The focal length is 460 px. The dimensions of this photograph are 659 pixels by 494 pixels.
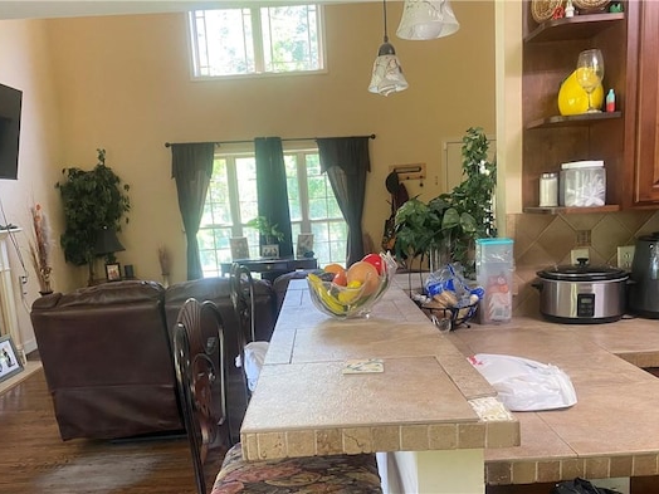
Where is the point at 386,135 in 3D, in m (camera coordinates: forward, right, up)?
(6.22, 0.77, 1.51)

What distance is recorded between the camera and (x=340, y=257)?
21.3 ft

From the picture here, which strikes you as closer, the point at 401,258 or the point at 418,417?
the point at 418,417

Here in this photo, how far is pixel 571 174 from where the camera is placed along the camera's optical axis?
5.75 ft

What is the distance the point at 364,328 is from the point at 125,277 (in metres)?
5.77

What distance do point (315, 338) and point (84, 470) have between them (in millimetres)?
2090

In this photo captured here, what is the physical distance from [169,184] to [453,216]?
17.3ft

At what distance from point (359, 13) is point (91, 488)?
593cm

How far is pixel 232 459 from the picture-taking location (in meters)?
1.29

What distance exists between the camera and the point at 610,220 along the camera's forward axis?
76.9 inches

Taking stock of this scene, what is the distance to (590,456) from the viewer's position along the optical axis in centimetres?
94

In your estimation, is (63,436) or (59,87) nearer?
(63,436)

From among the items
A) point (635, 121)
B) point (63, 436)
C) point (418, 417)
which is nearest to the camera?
point (418, 417)

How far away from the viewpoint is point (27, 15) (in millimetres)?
2600

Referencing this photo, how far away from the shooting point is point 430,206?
6.10ft

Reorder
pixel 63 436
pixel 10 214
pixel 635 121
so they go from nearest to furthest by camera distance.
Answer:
1. pixel 635 121
2. pixel 63 436
3. pixel 10 214

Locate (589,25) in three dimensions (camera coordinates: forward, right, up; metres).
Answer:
(1.71, 0.96, 0.82)

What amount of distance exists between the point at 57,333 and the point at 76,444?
2.45 ft

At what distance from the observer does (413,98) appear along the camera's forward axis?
618 cm

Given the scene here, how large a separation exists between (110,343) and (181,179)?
3993mm

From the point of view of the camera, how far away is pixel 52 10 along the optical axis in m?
2.54

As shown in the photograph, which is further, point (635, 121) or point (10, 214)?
point (10, 214)

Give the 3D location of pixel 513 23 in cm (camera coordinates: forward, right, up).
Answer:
(184, 73, 89)
